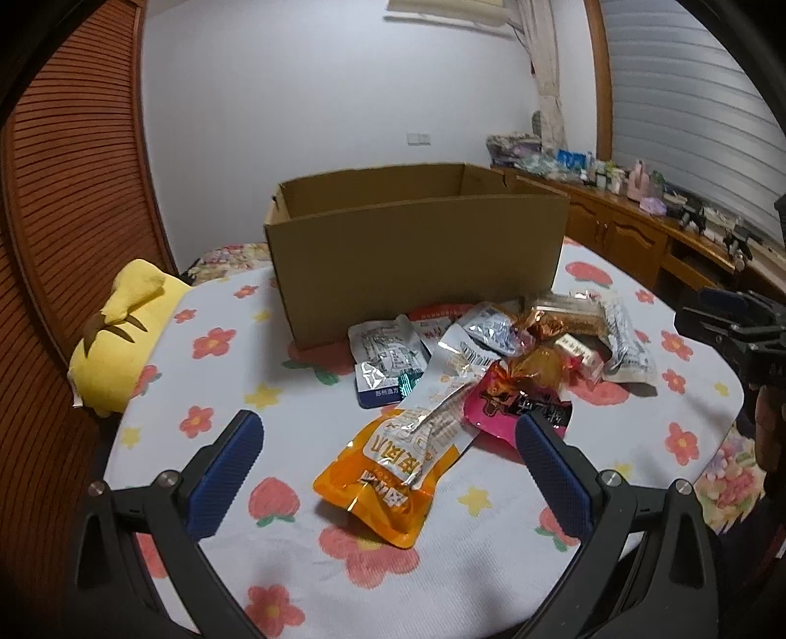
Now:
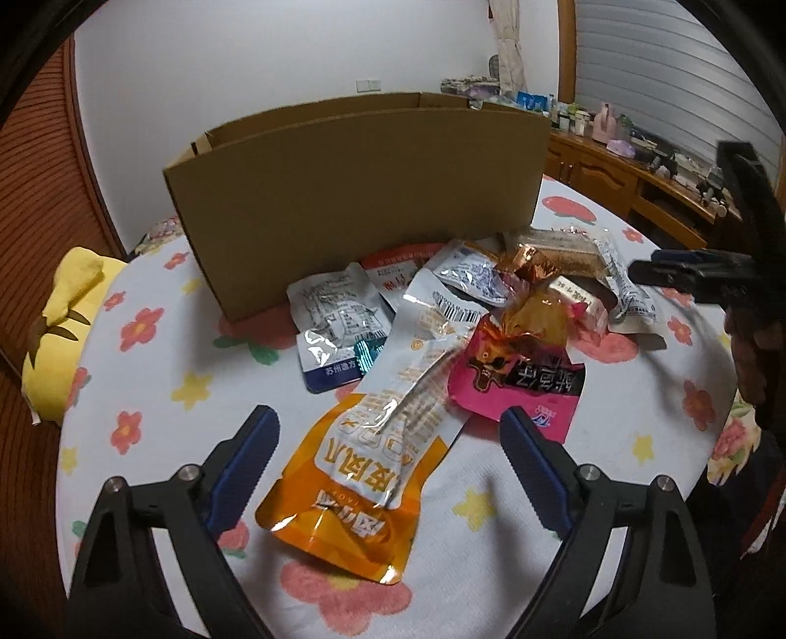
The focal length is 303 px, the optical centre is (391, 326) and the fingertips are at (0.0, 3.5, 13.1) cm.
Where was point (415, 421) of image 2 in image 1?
[437, 431]
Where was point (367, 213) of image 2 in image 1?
[416, 277]
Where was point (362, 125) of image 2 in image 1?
[419, 213]
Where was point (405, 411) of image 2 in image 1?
[431, 422]
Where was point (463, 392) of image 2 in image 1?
[475, 414]
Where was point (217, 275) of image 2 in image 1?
[295, 314]
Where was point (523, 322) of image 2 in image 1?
[525, 367]
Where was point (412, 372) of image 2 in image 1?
[439, 397]
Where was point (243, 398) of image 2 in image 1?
[306, 407]
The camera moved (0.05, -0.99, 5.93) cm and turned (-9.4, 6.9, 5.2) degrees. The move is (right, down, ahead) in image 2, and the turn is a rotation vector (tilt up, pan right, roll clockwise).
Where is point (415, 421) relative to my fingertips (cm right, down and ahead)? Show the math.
Same point in image 1: (437, 431)
Lens distortion: small
Without the rotation = (437, 431) rotated by (9.4, -6.9, -5.2) degrees = (406, 374)
Disparity in y = 374 − 421 = -47 px
Pixels from centre = 374 − 326 = 48 px
Depth = (focal length × move down − pixels from centre × move ahead) / disparity = (303 × (-0.99) − 48 × 5.93) / (-47) = (-299.97 − 284.64) / (-47) = -584.61 / (-47) = 12.4 cm
Right of the camera = (x − centre x) × depth / focal length = (415 − 391) × 12.4 / 303 = 1.0 cm
Down from the camera = (y − centre y) × depth / focal length = (421 − 326) × 12.4 / 303 = 3.9 cm
Offset = (right, down, depth) − fingertips = (1.0, 3.9, 12.4) − (0.0, 3.5, 13.1) = (1.0, 0.4, -0.7) cm
Would closing now pinch that exact spot? yes
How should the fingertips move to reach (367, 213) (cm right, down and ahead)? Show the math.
Same point in image 1: (416, 277)
Lens distortion: too large to triangulate
Depth by eye ≈ 19.4 cm
Right of the camera ≈ -1.6 cm
Down from the camera ≈ -7.7 cm
Offset = (right, down, depth) − fingertips = (-1.6, -7.7, 19.4) − (0.0, 3.5, 13.1) = (-1.6, -11.2, 6.3) cm
Would closing now pinch that exact spot? no
